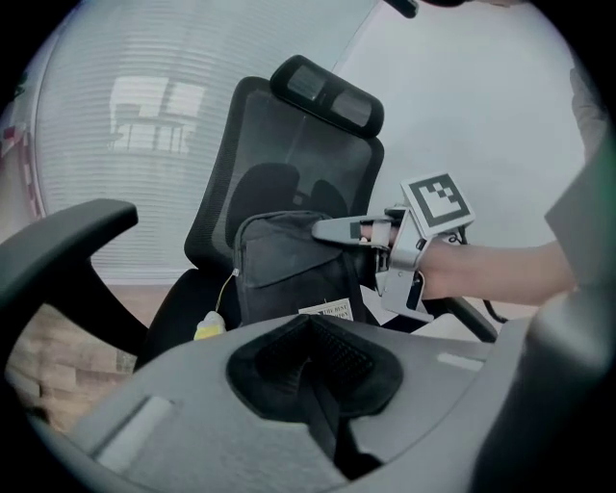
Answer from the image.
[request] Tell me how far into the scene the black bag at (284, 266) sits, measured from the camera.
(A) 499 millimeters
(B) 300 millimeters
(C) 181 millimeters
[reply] (C)
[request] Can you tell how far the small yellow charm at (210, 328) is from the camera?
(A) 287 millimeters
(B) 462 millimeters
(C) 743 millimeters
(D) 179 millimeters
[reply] (D)
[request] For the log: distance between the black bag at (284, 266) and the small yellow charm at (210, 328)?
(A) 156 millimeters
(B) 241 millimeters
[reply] (A)
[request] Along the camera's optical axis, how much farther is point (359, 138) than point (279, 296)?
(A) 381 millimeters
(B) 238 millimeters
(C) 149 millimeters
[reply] (B)
